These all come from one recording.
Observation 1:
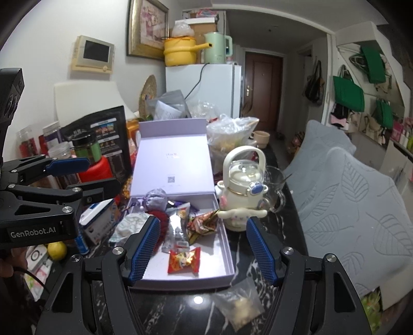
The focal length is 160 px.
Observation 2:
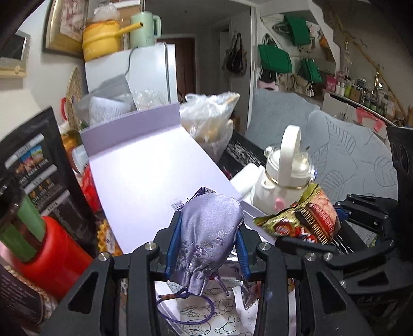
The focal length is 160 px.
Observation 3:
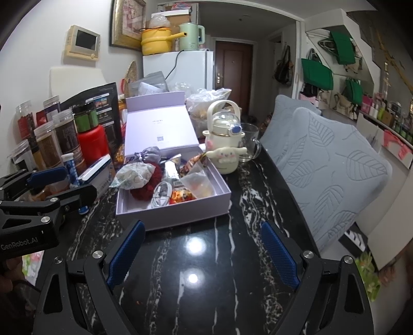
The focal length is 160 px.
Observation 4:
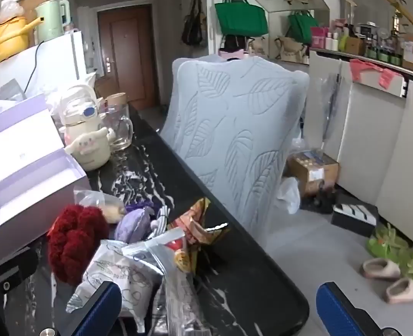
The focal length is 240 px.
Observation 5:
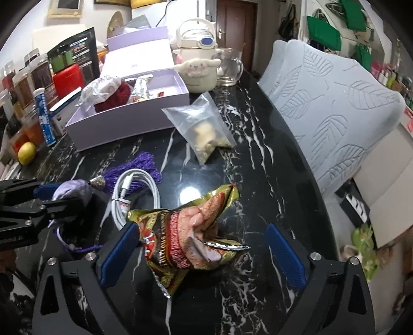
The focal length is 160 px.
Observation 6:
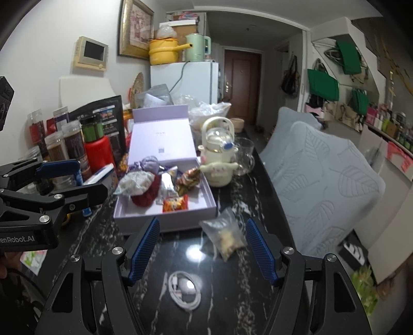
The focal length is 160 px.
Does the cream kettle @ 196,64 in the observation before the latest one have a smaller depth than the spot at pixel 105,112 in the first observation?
Yes.
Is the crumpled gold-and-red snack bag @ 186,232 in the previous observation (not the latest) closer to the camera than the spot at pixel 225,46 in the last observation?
Yes.
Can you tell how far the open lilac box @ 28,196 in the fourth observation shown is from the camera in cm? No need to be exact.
About 43 centimeters.
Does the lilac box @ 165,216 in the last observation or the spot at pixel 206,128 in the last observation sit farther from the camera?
The spot at pixel 206,128 in the last observation.
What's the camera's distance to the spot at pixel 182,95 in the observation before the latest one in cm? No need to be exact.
About 22 centimeters.
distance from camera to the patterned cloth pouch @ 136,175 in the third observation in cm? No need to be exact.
About 30 centimeters.
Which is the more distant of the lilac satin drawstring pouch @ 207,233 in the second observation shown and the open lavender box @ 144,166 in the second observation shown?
The open lavender box.
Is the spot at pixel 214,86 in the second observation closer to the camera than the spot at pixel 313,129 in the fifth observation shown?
No.
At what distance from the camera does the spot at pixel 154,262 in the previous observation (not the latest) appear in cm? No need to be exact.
About 10 centimeters.
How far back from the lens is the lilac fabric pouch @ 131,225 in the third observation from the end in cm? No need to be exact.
About 25 centimeters.
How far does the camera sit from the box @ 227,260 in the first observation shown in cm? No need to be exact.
About 27 centimeters.
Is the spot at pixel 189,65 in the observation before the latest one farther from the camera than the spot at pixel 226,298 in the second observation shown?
Yes.
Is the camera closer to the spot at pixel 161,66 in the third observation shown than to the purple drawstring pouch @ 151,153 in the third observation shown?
No.
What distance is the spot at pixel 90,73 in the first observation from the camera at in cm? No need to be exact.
About 42 centimeters.
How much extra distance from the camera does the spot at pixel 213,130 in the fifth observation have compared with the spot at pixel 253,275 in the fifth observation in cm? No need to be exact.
About 8 centimeters.
